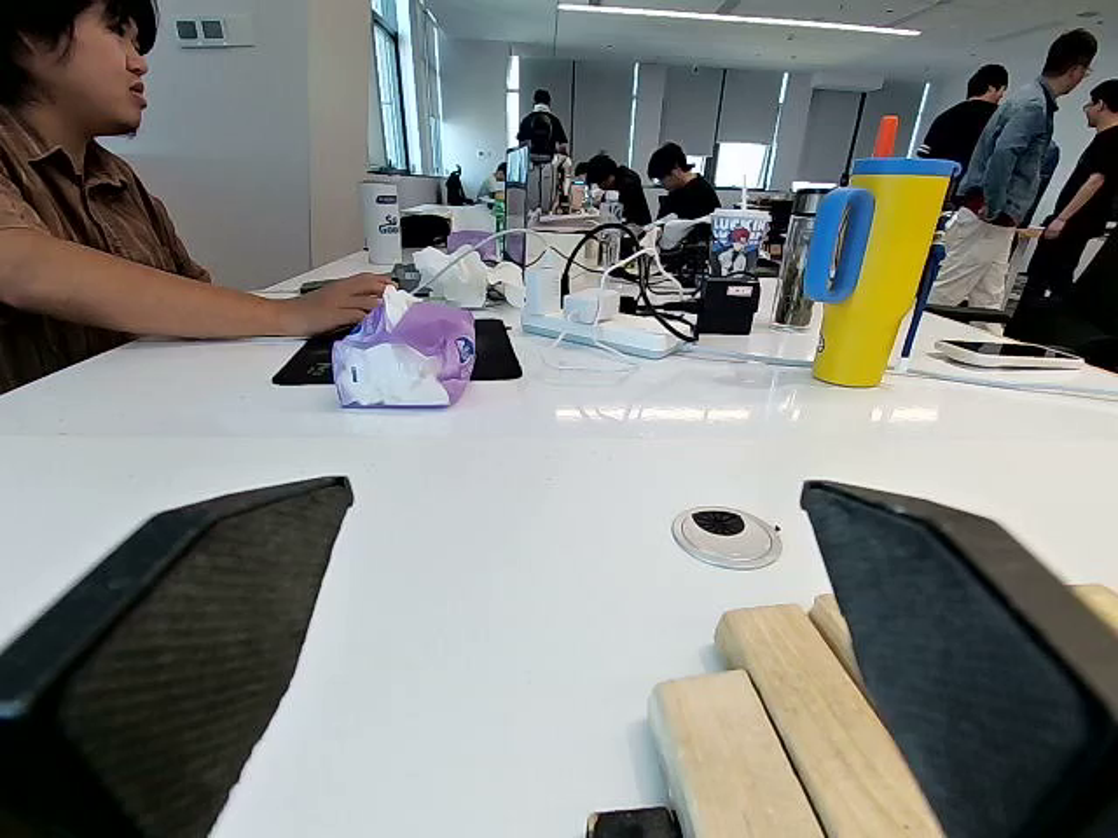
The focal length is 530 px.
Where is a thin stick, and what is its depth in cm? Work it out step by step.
Pixel: (727, 769)
Edge pixels: (670, 790), (782, 744)
Size in pixels = √((782 - 670)² + (790 - 744)²) = 121 px
Physical size ≈ 3.8 cm
Distance from the camera = focal length · physical size / size in pixels = 530 · 3.8 / 121 = 16.6 cm
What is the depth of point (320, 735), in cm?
18.7
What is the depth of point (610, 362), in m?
0.613
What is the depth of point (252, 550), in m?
0.068
